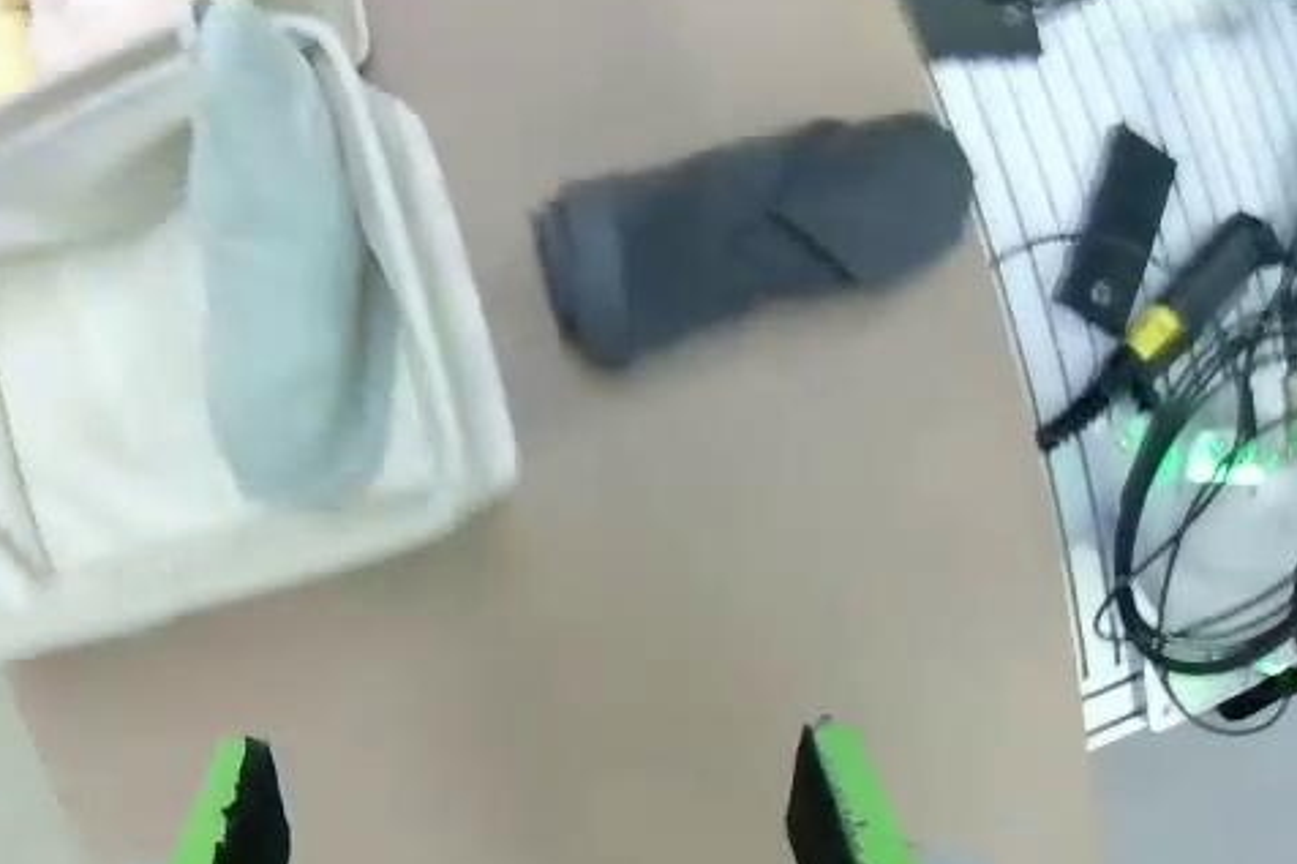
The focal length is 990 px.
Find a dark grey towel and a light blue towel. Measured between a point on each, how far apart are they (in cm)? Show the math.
Dark grey towel: at (832, 205), depth ≈ 40.2 cm
Light blue towel: at (301, 301), depth ≈ 38.7 cm
Gap across the image ≈ 23.0 cm
Depth gap = 40.2 − 38.7 = 1.5 cm
Straight-line distance = √(gap across the image² + depth gap²) = √(23.0² + 1.5²) = 23.0 cm
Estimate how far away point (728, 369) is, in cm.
48.6
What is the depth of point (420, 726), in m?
0.513
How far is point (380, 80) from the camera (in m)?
0.484
